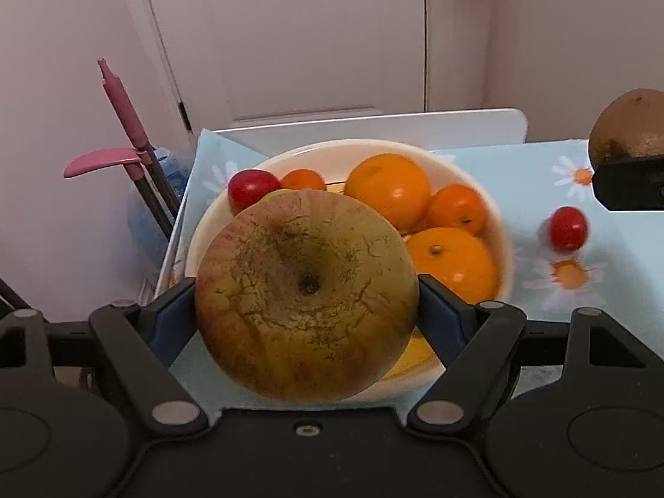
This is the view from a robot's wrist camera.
If a laser dot intended for the apple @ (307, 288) fell on the small red fruit @ (567, 224), would the dot be off to the right or left of where it should be? right
Tapping the small red fruit @ (567, 224) on its right edge sends it which way, toward the centre or away from the centre of the image? toward the centre
If the small red fruit @ (567, 224) and the apple were towed in a line straight toward the camera, would the apple be in front? yes
Suppose the length of the apple minus the length of the small red fruit @ (567, 224) came out below zero. Must something have gone wrong? yes
If the small red fruit @ (567, 224) and the apple were each laid flat in a case, which would need the shorter case, the small red fruit @ (567, 224) or the apple? the small red fruit
